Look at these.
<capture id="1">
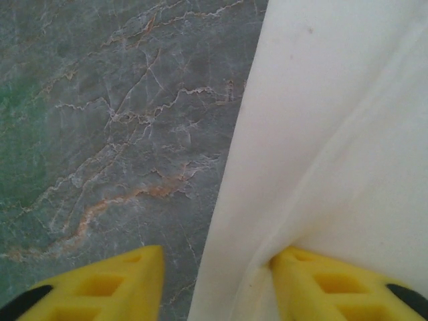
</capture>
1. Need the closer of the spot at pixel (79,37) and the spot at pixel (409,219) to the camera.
The spot at pixel (409,219)
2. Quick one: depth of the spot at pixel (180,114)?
0.13m
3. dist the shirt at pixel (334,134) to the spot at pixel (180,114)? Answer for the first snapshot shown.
0.07m
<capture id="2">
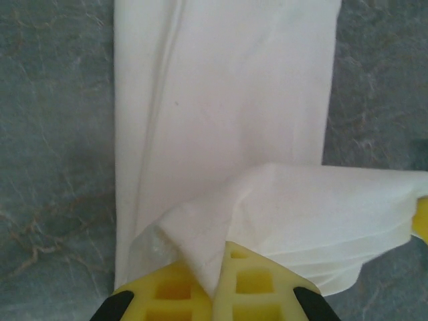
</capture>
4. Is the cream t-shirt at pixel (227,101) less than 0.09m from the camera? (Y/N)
N
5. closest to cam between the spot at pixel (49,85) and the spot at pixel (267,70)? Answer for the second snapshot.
The spot at pixel (49,85)
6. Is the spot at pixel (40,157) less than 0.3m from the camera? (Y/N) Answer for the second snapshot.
Y
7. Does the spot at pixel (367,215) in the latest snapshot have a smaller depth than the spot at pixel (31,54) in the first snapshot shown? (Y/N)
Y
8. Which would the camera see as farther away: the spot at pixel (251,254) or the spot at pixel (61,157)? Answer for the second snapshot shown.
The spot at pixel (61,157)
